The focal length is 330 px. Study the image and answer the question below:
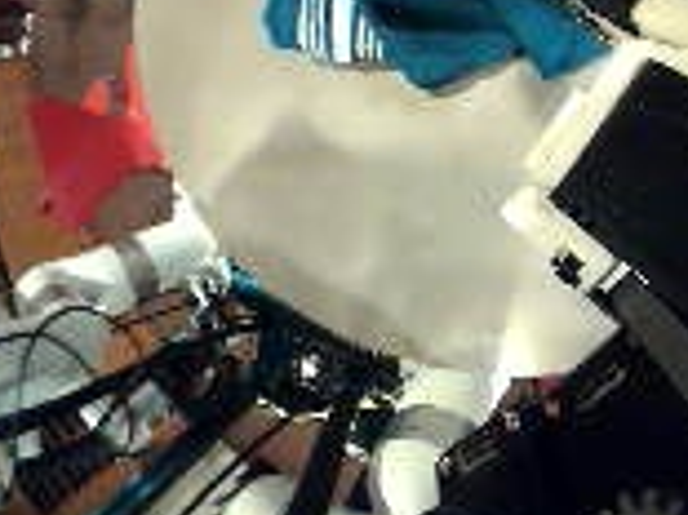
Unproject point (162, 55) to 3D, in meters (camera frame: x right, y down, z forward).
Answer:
(-0.275, -0.263, 0.409)

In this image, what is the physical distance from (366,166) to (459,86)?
0.372 ft

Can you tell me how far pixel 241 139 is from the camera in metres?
0.376

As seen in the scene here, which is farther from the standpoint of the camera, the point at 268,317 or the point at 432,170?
the point at 268,317

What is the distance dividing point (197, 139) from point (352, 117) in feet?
0.778

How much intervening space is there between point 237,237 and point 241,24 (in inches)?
10.03

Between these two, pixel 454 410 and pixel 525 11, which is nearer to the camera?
pixel 525 11

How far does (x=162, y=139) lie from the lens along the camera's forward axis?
46.6cm

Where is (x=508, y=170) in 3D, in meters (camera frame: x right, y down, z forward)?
(0.132, -0.068, 0.247)

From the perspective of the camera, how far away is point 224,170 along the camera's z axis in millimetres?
411

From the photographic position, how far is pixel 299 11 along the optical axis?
22.0 cm

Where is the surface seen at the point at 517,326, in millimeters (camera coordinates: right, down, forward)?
(161, 73, 301)

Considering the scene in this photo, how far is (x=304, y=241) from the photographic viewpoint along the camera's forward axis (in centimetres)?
38.5

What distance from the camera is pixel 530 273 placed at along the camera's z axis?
273 mm

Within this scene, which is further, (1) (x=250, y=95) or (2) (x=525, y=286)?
(1) (x=250, y=95)

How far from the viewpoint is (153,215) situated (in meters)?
1.964

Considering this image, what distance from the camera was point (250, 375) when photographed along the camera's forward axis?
30.08 inches

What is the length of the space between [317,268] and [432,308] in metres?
0.135

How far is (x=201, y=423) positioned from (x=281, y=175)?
1.862 ft

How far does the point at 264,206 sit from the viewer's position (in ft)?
1.298

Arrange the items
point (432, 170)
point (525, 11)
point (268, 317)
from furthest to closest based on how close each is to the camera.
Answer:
1. point (268, 317)
2. point (432, 170)
3. point (525, 11)

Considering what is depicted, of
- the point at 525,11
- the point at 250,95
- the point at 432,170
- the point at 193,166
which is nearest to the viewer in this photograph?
the point at 525,11

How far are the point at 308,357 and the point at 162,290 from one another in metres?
0.449
